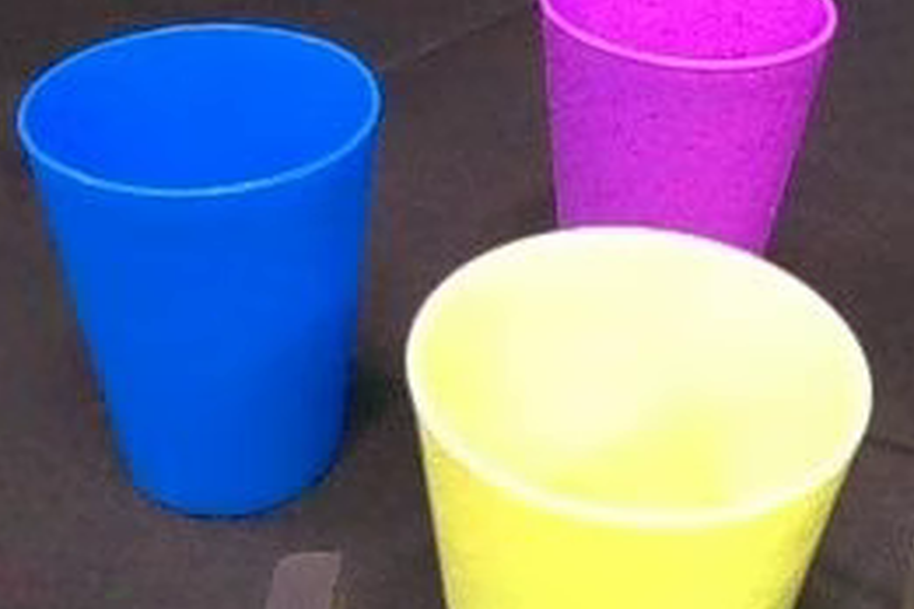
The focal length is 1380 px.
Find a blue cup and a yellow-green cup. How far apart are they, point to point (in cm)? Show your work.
Blue cup: at (194, 152), depth ≈ 28.3 cm
Yellow-green cup: at (639, 397), depth ≈ 22.8 cm
Offset in the image plane ≈ 9.6 cm
Depth offset = 28.3 − 22.8 = 5.5 cm
Straight-line distance = √(offset in the image plane² + depth offset²) = √(9.6² + 5.5²) = 11.1 cm
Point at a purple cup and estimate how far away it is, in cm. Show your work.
Location: (670, 152)
Edges: (547, 73), (811, 107)
Span in the image = √((811 − 547)² + (107 − 73)²) = 266 px
Physical span ≈ 5.6 cm
Depth = focal length × physical span ÷ span in the image = 1380 × 5.6 ÷ 266 = 29.1 cm
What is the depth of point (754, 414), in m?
0.218
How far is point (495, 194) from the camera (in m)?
0.381
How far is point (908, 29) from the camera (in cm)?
48.7
